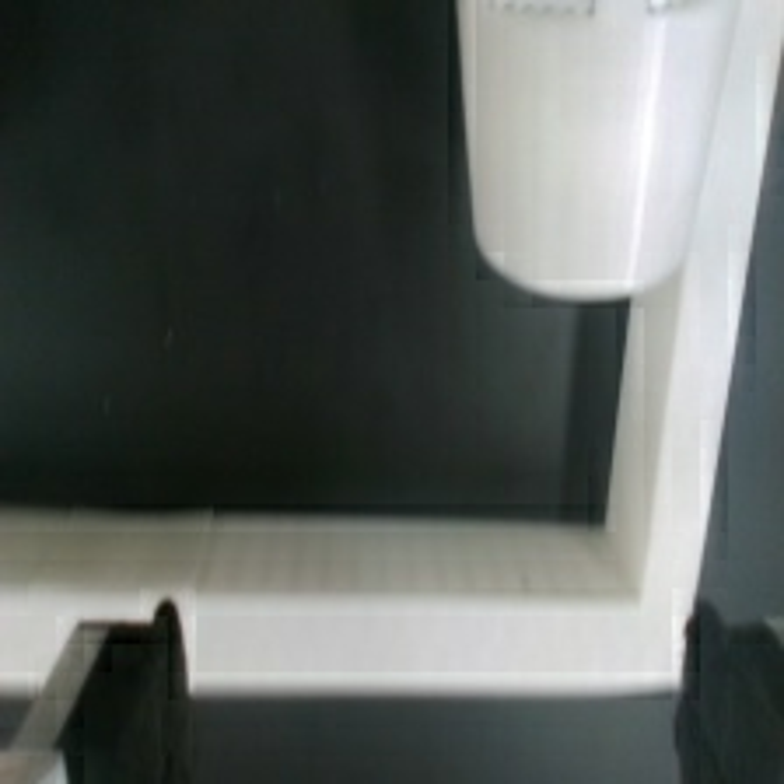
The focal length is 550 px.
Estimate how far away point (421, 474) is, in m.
0.21
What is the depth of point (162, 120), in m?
0.18
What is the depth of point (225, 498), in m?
0.20
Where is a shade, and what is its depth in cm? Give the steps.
Position in the image: (579, 141)
Endpoints: (467, 150), (708, 150)
Apparent span = 708 - 467 = 241 px
True span ≈ 5.8 cm
Distance = focal length * true span / apparent span = 550 * 5.8 / 241 = 13.2 cm
